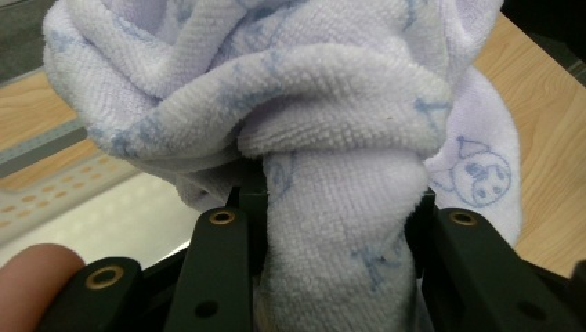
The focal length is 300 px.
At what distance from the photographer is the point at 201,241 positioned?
0.215ft

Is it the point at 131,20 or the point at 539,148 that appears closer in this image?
the point at 131,20

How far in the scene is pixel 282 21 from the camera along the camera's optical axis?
0.068 meters

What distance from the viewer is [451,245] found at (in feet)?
0.215

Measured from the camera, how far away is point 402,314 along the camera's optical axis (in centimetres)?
7.0

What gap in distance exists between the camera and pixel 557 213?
32.0cm

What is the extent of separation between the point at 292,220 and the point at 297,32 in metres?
0.044

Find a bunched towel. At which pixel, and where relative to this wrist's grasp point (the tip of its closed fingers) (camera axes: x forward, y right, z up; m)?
(332, 139), offset (-0.044, -0.001, 0.008)

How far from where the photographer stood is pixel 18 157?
0.202 meters

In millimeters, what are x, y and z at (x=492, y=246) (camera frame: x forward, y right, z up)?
(65, 43, -18)

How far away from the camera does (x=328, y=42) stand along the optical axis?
0.220ft

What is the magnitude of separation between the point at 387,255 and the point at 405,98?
0.118 ft

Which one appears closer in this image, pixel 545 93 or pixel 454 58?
pixel 454 58

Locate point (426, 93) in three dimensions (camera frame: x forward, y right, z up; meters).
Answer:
(0.068, 0.030, 0.016)

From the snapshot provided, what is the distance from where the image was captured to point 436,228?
0.074 metres

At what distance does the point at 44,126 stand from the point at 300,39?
1.104 feet
